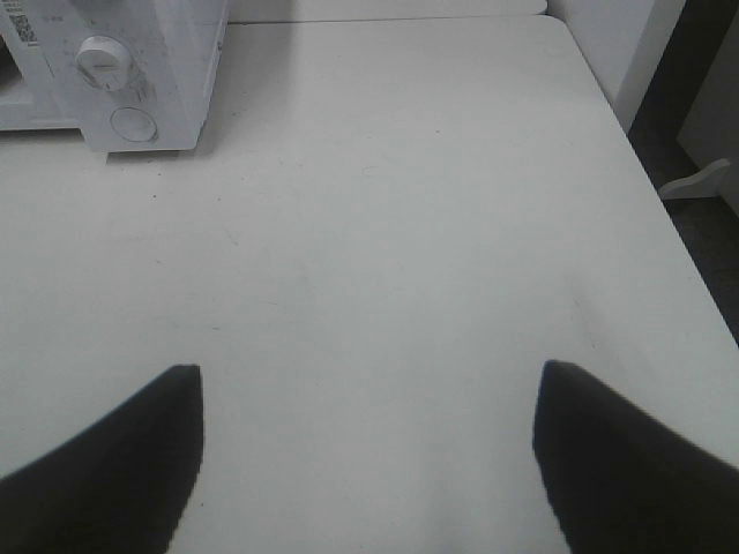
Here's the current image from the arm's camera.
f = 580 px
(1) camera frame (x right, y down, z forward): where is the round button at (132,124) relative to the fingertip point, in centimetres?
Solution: (-20.1, -14.1, 37.3)
